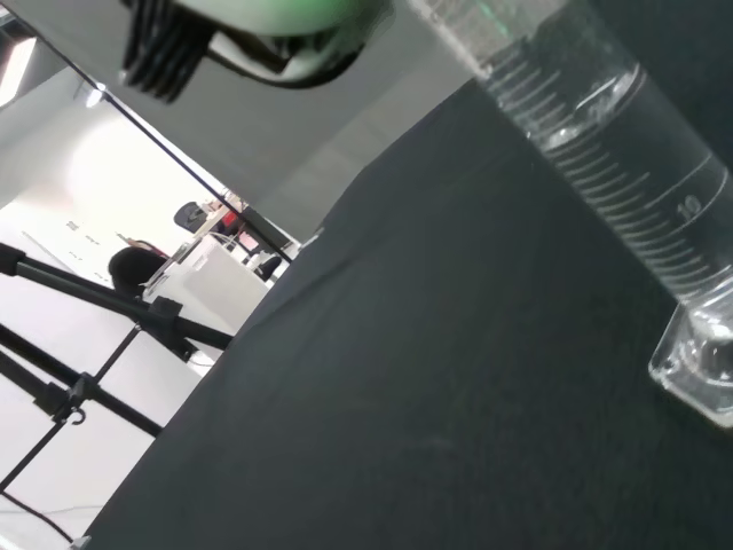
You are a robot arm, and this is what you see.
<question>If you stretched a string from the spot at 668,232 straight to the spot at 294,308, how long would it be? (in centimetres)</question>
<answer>49.4 cm</answer>
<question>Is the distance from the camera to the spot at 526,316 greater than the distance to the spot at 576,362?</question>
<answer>Yes</answer>
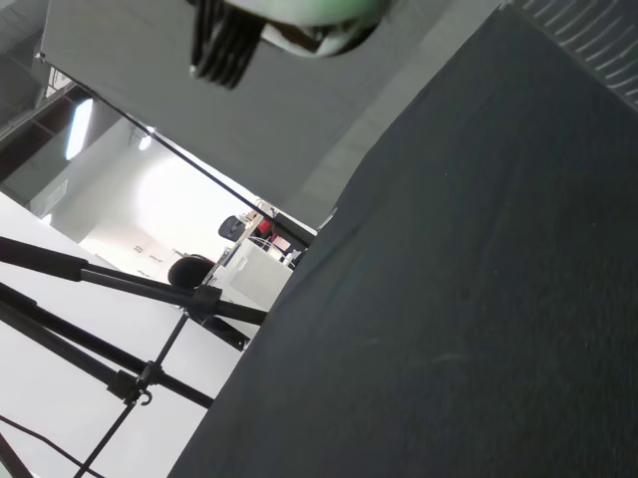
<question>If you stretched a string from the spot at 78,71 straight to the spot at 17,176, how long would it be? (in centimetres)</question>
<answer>498.3 cm</answer>
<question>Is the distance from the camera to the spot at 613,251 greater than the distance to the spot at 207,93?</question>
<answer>No</answer>
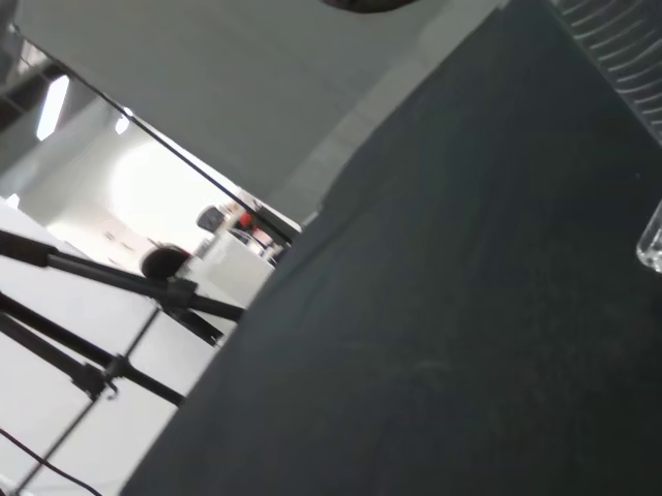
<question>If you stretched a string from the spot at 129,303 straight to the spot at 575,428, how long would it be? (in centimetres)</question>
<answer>271.7 cm</answer>
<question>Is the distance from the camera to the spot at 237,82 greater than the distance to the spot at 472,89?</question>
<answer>Yes</answer>
